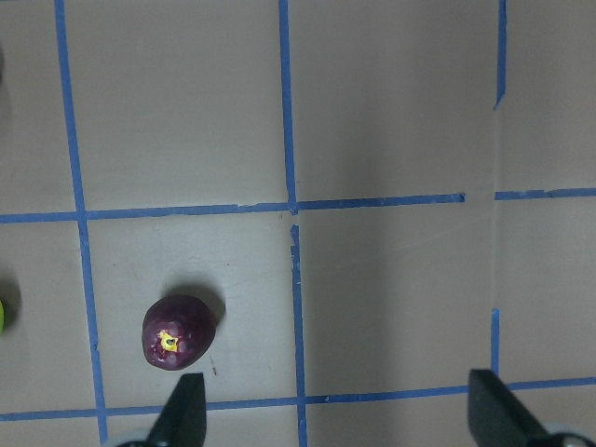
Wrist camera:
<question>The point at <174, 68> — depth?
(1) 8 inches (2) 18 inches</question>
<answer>(2) 18 inches</answer>
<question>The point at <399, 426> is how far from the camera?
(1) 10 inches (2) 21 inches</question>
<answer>(2) 21 inches</answer>
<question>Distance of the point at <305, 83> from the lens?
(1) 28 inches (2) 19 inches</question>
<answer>(2) 19 inches</answer>
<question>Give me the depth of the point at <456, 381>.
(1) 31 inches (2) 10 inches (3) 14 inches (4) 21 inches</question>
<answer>(4) 21 inches</answer>
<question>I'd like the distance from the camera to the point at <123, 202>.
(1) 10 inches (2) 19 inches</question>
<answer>(2) 19 inches</answer>
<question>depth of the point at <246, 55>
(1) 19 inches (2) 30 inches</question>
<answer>(1) 19 inches</answer>
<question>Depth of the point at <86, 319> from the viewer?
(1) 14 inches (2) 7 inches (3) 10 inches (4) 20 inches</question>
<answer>(4) 20 inches</answer>
